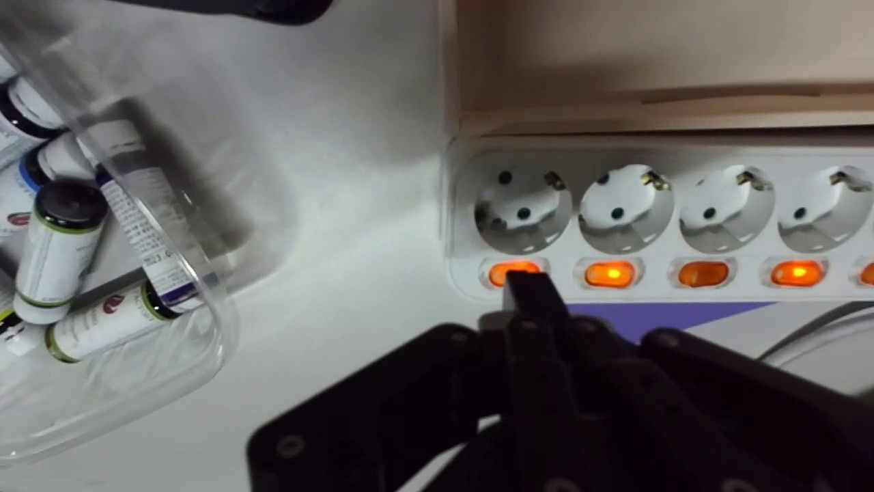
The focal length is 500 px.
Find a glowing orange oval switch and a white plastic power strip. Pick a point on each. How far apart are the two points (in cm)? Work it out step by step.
Glowing orange oval switch: at (702, 274), depth ≈ 21.6 cm
White plastic power strip: at (806, 182), depth ≈ 21.4 cm
Offset across the image ≈ 5.9 cm
Depth offset = 21.6 - 21.4 = 0.2 cm
Distance = √(offset across the image² + depth offset²) = √(5.9² + 0.2²) = 5.9 cm
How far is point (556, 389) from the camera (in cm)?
9.5
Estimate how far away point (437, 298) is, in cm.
26.6
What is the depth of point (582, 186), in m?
0.198
